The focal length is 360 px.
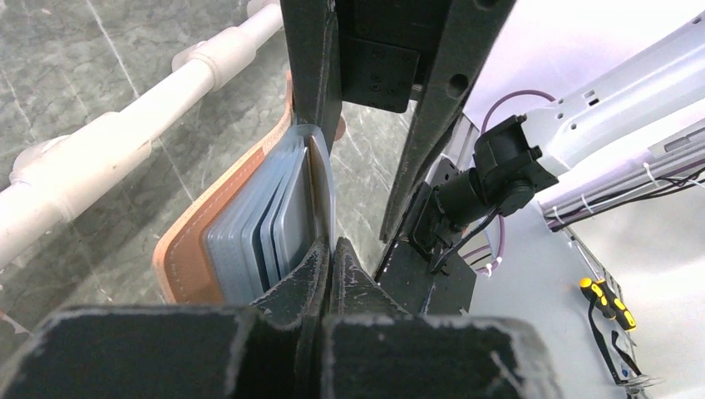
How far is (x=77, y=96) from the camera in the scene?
0.851 feet

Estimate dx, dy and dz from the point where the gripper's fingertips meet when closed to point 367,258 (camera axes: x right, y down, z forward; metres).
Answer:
(0.022, 0.041, 0.217)

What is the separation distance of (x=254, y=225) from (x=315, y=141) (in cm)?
5.7

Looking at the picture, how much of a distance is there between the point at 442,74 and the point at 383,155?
1.078 feet

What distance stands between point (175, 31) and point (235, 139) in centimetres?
12.6

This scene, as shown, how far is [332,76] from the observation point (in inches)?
6.27

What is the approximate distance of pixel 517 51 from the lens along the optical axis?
59.4 centimetres

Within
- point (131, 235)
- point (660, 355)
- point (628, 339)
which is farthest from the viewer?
point (660, 355)

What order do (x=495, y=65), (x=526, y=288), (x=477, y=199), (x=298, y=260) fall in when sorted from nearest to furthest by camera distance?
(x=298, y=260)
(x=477, y=199)
(x=526, y=288)
(x=495, y=65)

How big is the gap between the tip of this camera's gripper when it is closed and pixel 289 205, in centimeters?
4.0

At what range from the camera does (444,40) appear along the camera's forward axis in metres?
0.132

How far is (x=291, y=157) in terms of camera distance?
13.6 cm

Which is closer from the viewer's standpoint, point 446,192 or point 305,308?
point 305,308

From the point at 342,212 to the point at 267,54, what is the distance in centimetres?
20.7

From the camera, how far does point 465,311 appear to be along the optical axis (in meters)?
0.417

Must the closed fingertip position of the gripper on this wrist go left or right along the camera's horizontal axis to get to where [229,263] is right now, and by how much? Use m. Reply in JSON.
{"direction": "left", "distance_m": 0.029}

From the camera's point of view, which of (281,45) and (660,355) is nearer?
(281,45)

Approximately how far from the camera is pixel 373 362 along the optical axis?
3.1 cm

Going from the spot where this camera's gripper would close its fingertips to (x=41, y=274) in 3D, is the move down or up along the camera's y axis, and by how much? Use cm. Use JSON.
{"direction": "down", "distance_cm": 2.4}

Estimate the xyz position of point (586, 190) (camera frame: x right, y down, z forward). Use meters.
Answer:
(0.447, -0.021, 0.676)

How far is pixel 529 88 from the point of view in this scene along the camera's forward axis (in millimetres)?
625

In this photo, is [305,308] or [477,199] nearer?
[305,308]

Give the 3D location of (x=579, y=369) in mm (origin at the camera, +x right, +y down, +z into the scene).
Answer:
(338, 249, 526)

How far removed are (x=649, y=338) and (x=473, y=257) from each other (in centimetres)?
97.1

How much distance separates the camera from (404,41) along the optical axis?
0.162 m

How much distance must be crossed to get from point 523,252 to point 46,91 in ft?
2.045

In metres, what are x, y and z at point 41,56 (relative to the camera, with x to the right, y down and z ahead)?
(-0.224, -0.105, 0.257)
